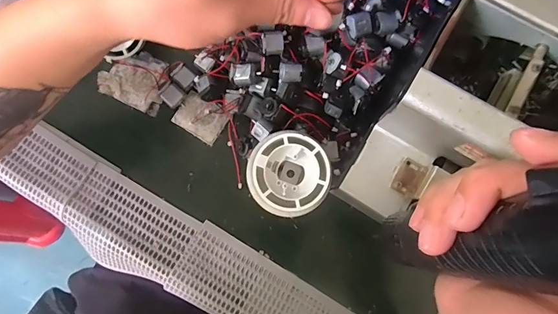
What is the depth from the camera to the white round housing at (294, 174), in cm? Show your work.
Edge pixels: (289, 131), (289, 218)
Actual size across the view ≈ 6.6 cm
Size in pixels = 218 - 131 = 87 px
Focal length ≈ 380 px
Depth = focal length * actual size / size in pixels = 380 * 6.6 / 87 = 28.8 cm
